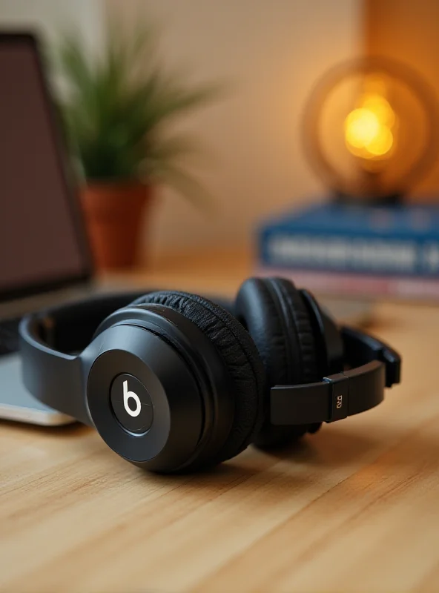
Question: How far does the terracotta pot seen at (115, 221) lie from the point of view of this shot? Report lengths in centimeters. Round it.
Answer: 132cm

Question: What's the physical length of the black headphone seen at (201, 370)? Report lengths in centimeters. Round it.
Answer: 18cm

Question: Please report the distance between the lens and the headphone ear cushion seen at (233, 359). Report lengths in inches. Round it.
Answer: 26in

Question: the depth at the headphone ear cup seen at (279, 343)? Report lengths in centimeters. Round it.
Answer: 69cm

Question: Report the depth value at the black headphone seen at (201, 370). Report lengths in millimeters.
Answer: 658mm

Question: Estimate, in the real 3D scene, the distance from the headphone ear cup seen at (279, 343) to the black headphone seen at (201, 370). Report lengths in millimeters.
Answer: 52mm

